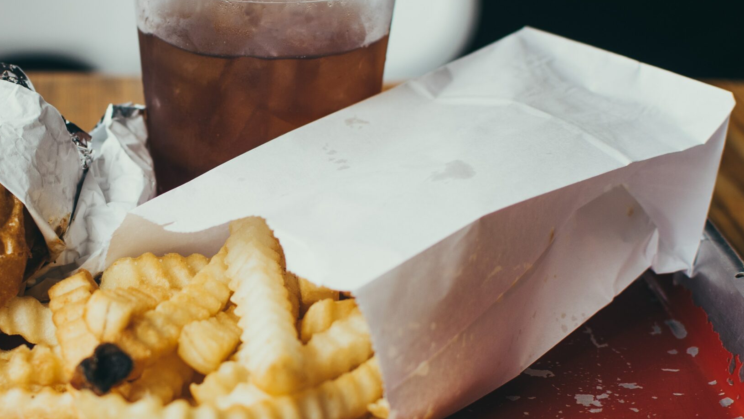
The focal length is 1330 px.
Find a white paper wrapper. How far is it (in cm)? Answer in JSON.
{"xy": [472, 206], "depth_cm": 36.1}
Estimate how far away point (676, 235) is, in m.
0.411
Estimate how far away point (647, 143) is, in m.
0.398
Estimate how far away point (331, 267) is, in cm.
34.4
